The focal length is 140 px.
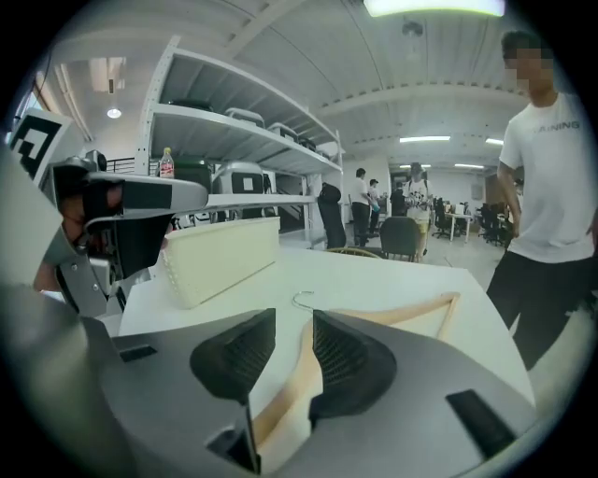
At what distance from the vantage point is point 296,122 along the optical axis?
1.171 meters

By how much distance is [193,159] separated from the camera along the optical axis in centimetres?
55.9

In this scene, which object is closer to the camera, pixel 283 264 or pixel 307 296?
pixel 307 296

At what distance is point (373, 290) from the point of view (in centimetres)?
24.8

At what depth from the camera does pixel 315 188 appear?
203.3 cm

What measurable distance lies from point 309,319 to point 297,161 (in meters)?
1.434

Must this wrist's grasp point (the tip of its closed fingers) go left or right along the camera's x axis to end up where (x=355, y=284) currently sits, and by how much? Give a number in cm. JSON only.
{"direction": "right", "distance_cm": 13.4}

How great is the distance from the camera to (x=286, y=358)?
0.136 meters

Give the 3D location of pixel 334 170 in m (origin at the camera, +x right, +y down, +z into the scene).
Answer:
(0.501, -0.902, 1.645)

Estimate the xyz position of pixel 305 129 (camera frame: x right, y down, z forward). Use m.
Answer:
(0.105, -1.222, 1.299)

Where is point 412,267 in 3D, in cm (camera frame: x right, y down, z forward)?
(31.1, 6.9, 30.9)

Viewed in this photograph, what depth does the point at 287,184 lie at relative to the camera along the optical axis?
14.709 ft

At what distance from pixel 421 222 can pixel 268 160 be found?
222.6cm

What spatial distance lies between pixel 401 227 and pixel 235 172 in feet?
4.918

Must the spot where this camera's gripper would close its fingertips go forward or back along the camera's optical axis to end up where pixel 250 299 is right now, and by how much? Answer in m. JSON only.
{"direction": "forward", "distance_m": 0.151}

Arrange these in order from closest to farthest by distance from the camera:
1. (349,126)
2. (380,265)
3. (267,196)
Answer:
(380,265) → (267,196) → (349,126)

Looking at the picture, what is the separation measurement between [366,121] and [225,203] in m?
3.464

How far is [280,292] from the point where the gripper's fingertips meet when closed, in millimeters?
178

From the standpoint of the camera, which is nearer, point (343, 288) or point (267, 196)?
point (343, 288)

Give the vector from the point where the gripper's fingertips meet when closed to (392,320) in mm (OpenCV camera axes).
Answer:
(151, 65, 62)

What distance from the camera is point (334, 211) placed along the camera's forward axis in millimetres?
1249

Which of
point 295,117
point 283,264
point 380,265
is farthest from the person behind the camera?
point 295,117

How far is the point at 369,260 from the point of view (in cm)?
38.5

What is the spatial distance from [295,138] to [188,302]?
1.339 m

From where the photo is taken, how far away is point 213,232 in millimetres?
248

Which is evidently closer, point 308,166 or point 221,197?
point 221,197

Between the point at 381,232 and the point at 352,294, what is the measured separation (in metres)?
1.396
